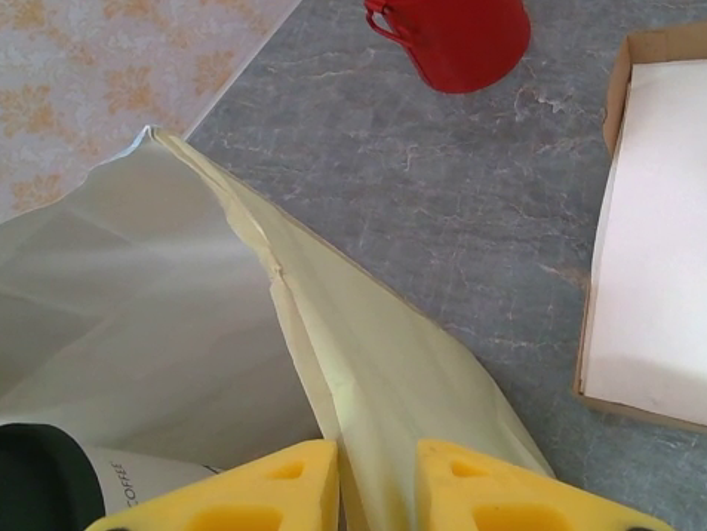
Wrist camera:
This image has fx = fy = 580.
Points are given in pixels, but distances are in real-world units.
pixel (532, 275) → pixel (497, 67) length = 157 mm.
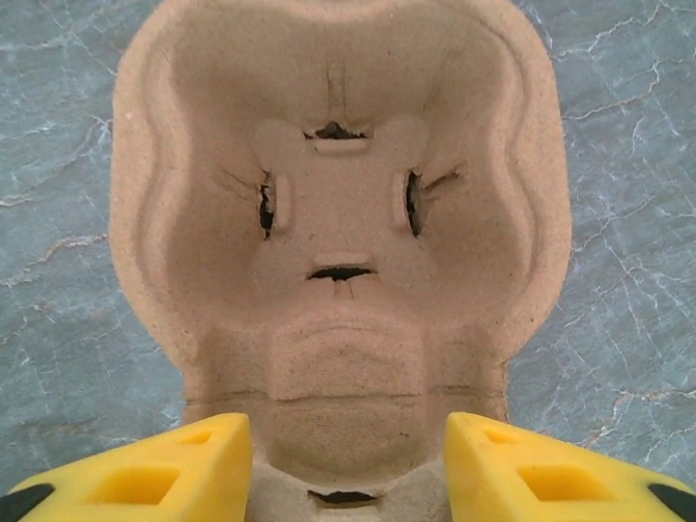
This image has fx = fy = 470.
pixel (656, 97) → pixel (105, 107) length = 260 mm.
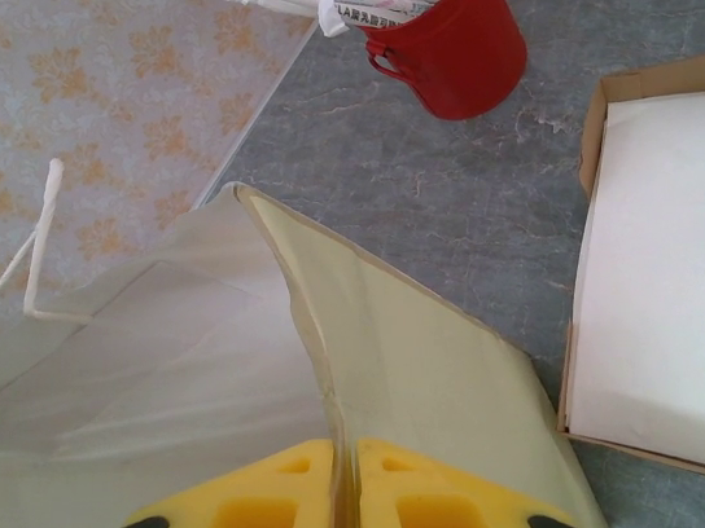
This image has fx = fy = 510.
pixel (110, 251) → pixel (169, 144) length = 148 mm.
